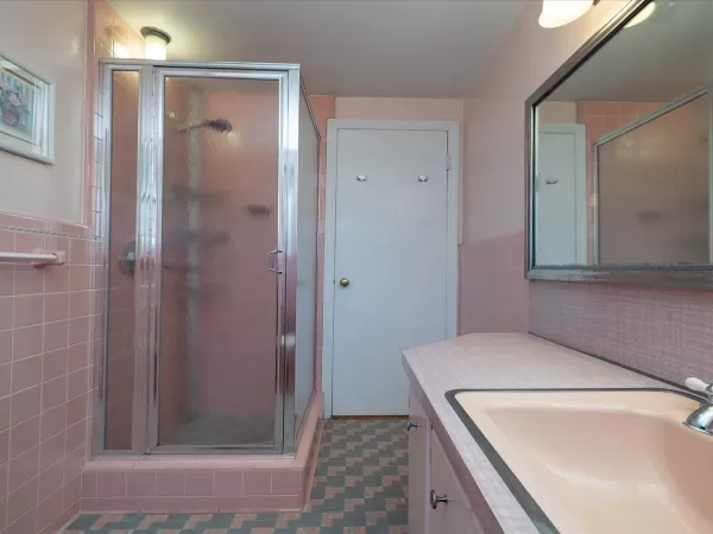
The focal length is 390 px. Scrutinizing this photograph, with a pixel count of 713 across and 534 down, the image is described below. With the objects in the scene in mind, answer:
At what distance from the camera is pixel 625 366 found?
3.20 feet

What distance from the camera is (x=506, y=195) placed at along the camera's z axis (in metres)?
1.79

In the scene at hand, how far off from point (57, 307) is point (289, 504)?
113cm

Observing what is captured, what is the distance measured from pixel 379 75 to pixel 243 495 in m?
2.25

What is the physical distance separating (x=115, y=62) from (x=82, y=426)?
147cm

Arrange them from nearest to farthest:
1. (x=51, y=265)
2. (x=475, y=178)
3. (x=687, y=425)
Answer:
1. (x=687, y=425)
2. (x=51, y=265)
3. (x=475, y=178)

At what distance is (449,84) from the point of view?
7.80 feet

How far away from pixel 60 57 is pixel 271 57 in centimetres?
104

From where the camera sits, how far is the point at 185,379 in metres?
1.65

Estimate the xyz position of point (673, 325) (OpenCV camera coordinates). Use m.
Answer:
(0.70, 0.13, 0.83)

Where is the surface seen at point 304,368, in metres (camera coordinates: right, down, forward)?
(-0.27, 0.54, 2.06)

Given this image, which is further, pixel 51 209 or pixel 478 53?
pixel 478 53

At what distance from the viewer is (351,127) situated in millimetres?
2552

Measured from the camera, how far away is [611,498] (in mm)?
588

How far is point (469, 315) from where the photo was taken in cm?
236

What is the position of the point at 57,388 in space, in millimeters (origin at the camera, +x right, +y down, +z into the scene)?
(-1064, 434, 1394)

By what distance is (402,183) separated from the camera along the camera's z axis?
255 cm

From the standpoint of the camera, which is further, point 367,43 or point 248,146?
point 367,43

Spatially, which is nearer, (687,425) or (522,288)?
(687,425)

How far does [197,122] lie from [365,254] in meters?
1.28

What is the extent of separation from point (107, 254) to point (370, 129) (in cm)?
170

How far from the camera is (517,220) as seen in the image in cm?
165

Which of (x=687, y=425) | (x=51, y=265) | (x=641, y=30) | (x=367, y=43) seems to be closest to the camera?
(x=687, y=425)
